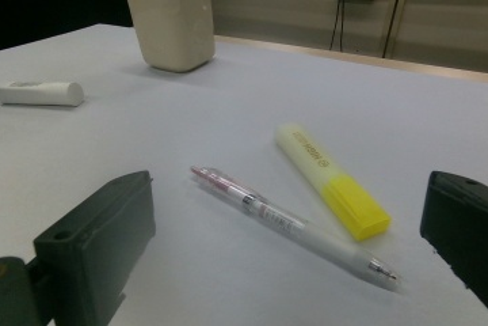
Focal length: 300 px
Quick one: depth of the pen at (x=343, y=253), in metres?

around 0.157 m

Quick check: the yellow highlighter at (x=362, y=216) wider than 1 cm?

yep

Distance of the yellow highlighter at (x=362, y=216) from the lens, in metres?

around 0.168 m

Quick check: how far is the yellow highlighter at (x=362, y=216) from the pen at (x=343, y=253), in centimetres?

around 2.5 cm

